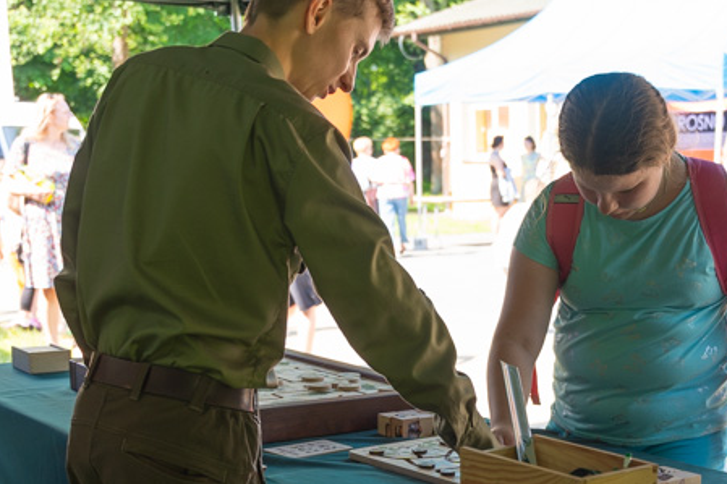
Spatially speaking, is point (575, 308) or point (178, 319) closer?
point (178, 319)

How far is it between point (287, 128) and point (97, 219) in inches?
13.3

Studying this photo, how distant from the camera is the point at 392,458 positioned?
188 centimetres

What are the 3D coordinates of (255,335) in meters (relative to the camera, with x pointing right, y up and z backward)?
(-0.15, -0.13, -1.50)

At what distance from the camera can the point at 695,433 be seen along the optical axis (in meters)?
2.00

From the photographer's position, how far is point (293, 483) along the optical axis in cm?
180

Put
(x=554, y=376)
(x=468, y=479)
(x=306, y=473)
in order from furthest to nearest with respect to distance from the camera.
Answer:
(x=554, y=376)
(x=306, y=473)
(x=468, y=479)

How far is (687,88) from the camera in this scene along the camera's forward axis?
9168 millimetres

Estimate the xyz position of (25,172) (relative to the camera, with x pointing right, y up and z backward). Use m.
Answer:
(-2.29, 0.47, -7.11)

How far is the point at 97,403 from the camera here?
1.54m

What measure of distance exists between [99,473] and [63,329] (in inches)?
276

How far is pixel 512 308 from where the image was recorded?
2.16 m

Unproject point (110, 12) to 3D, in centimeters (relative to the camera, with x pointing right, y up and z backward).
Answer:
(-554, 503, -2324)

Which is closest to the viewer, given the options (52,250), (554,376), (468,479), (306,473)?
(468,479)

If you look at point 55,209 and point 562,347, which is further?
point 55,209

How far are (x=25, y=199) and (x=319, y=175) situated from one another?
6.09m

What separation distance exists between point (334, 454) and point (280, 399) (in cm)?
25

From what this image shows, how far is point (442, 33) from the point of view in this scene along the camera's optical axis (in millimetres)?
21087

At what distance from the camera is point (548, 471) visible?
3.97ft

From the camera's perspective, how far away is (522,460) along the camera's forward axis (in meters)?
1.36

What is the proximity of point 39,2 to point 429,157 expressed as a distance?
32.0ft

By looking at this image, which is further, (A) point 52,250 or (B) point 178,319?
(A) point 52,250

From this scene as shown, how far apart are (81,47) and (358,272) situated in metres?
23.4
